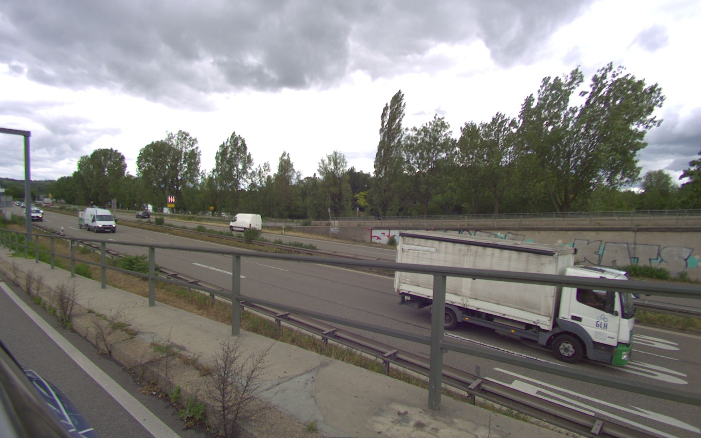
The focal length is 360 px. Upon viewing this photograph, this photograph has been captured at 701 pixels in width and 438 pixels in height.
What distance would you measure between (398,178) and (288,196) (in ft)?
100

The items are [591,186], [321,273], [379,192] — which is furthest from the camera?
[379,192]

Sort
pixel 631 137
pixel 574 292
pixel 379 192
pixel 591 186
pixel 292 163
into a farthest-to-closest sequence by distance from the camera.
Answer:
pixel 292 163, pixel 379 192, pixel 591 186, pixel 631 137, pixel 574 292

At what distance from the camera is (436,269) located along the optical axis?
12.6 meters

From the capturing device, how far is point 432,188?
141 feet

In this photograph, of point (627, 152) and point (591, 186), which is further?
point (591, 186)

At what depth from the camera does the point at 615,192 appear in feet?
133

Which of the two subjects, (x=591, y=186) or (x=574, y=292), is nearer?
(x=574, y=292)

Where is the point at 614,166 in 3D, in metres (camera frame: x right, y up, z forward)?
(28.76, 5.32, 38.94)

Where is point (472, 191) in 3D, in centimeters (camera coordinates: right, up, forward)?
(1740, 343, 4960)

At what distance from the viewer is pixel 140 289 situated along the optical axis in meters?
16.1

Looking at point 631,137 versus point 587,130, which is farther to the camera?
point 587,130

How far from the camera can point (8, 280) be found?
9.77 m

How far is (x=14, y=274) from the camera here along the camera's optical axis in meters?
10.2

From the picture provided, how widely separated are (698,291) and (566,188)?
23.7 metres

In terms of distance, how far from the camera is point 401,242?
13.6 metres

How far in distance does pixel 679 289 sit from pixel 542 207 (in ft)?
102

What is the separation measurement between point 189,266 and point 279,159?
193 ft

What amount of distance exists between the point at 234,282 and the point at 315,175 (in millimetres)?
52113

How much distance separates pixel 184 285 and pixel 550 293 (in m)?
15.6

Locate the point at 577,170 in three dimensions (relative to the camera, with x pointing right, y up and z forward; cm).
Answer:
(2485, 494, 3894)

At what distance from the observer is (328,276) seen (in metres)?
21.7

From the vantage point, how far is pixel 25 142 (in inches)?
943
